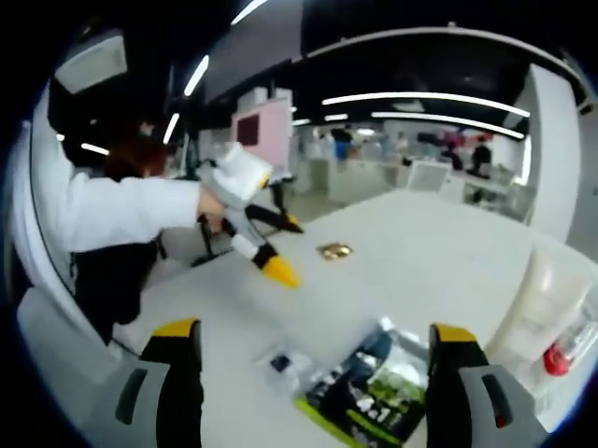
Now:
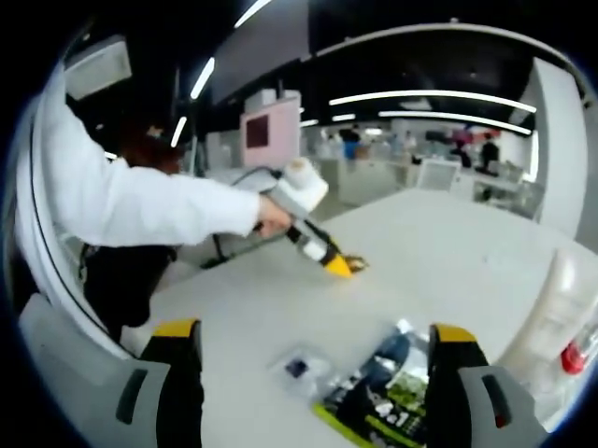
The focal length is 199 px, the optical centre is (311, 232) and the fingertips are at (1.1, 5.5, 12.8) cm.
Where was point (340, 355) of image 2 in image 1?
[322, 350]
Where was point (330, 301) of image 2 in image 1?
[312, 298]
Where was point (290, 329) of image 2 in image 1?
[273, 325]
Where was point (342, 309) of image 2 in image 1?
[324, 306]
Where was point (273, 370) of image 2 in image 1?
[258, 364]
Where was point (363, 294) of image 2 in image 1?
[345, 291]
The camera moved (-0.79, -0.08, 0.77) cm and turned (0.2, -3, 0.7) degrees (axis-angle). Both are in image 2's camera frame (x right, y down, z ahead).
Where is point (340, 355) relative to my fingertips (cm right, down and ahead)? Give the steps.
Match in image 1: (322, 350)
Lens distortion: too large to triangulate
Depth by eye ≈ 19.8 cm
Right of the camera ≈ 3.4 cm
Down from the camera ≈ 14.3 cm
Offset = (right, down, depth) − fingertips = (3.4, 14.3, 19.8) − (1.1, 5.5, 12.8) = (2.3, 8.8, 7.0) cm
Would the fingertips close on that exact spot? no
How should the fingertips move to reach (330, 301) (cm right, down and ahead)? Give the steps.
Match in image 1: (312, 298)
Lens distortion: small
With the camera's turn undone = (312, 298) rotated by (-0.2, 3, -0.7) degrees = (323, 299)
Shift in x = 323 − 330 = -7 px, too small to triangulate
Depth by eye ≈ 28.5 cm
Right of the camera ≈ 2.8 cm
Down from the camera ≈ 10.4 cm
Offset = (right, down, depth) − fingertips = (2.8, 10.4, 28.5) − (1.1, 5.5, 12.8) = (1.7, 4.9, 15.7) cm
Would the fingertips close on that exact spot? no
